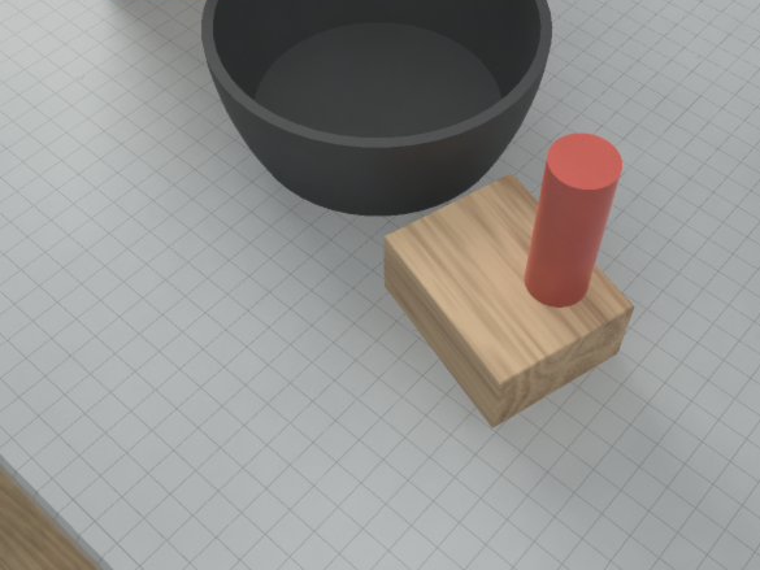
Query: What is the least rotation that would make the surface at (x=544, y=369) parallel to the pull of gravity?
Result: 0 degrees.
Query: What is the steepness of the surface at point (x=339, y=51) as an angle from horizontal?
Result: 0 degrees.
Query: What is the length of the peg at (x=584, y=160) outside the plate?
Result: 6 centimetres.
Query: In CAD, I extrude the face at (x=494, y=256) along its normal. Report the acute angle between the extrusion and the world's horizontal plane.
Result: 90 degrees.
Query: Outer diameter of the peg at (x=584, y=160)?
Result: 2 centimetres.
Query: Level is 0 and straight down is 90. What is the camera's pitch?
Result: 56 degrees.
